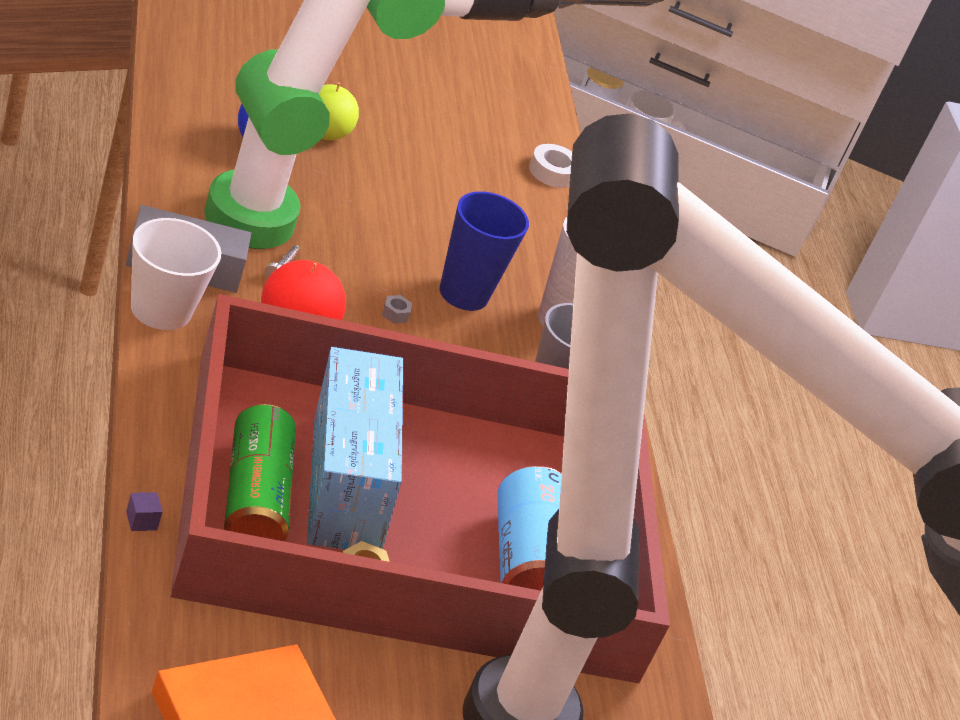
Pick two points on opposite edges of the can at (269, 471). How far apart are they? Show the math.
Real size ~ 5.3 cm
Edge pixels: (230, 468), (292, 474)
Size in the image = sqrt((292 - 230)**2 + (474 - 468)**2) = 62 px
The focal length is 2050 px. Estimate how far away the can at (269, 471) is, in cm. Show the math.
Distance from the camera = focal length * real size / size in the image = 2050 * 5.3 / 62 = 175.2 cm
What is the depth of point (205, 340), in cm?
186.3
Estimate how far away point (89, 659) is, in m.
2.641
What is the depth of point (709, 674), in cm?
294.9
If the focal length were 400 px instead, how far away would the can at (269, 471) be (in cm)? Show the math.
Distance from the camera = focal length * real size / size in the image = 400 * 5.3 / 62 = 34.2 cm
